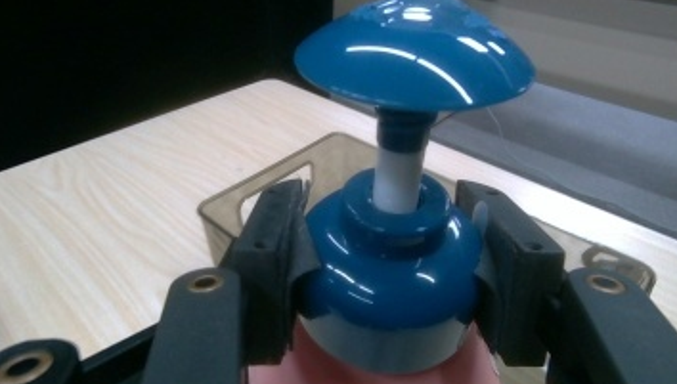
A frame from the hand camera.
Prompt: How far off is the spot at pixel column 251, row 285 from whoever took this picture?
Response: It's 7.1 cm away.

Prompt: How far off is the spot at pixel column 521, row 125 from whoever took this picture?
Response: It's 194.6 cm away.

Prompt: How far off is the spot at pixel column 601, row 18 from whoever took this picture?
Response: It's 128.7 cm away.

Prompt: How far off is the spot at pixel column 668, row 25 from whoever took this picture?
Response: It's 119.8 cm away.

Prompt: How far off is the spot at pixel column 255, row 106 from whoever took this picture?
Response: It's 59.2 cm away.

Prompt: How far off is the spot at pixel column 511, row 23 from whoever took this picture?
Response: It's 145.8 cm away.

